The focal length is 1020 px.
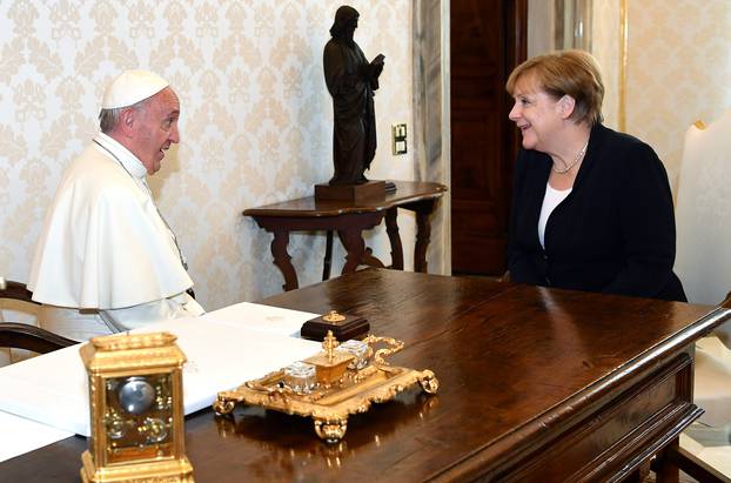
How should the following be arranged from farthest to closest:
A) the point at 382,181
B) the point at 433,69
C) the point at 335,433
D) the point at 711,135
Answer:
1. the point at 433,69
2. the point at 382,181
3. the point at 711,135
4. the point at 335,433

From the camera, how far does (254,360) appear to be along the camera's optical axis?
201 cm

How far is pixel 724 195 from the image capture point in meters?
3.59

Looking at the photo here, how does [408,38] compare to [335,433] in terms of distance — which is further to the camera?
[408,38]

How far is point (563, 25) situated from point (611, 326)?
18.6 feet

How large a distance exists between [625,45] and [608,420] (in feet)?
21.1

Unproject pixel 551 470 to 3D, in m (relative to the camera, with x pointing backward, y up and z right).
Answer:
(-1.88, -0.42, 0.34)

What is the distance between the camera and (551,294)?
2.77 metres

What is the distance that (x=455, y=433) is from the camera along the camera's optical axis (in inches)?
65.9

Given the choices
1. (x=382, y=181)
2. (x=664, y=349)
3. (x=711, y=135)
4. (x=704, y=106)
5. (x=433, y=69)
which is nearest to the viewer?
(x=664, y=349)

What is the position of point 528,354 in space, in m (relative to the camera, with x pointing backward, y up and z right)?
(-2.14, -0.24, 0.34)

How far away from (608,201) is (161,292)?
4.94 ft

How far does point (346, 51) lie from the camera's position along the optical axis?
15.8 ft

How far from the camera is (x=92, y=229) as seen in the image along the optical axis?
10.4 ft

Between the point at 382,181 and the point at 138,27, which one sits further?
the point at 382,181

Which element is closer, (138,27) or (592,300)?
(592,300)

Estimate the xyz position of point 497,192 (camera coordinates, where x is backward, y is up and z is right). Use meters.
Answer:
(-7.86, 0.38, 1.02)

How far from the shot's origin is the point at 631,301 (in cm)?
266

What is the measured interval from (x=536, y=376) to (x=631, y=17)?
21.5ft

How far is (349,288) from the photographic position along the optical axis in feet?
9.34

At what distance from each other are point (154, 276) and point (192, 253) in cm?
124

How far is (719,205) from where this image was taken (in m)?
3.60

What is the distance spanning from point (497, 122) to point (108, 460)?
664 centimetres
